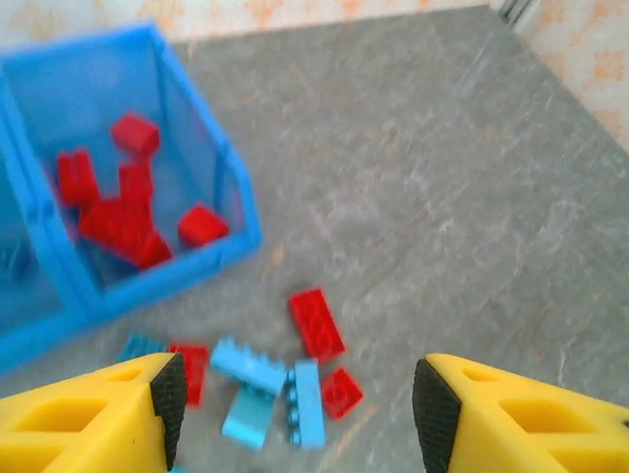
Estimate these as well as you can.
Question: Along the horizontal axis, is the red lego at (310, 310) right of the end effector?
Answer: yes

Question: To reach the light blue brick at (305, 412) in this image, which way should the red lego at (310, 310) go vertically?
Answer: down

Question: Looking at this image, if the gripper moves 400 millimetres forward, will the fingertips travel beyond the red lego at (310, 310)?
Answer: yes

